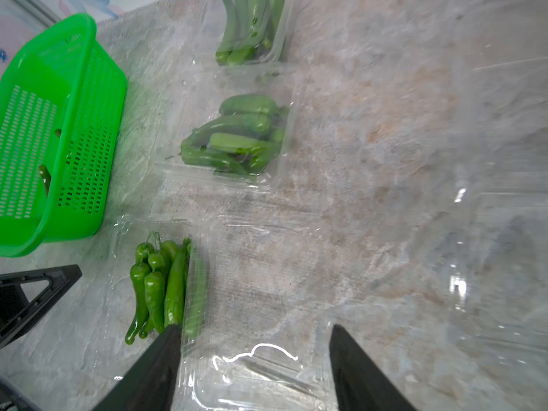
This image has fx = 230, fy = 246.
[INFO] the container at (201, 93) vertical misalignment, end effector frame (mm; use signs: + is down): -72
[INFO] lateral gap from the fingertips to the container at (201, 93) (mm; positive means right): -98
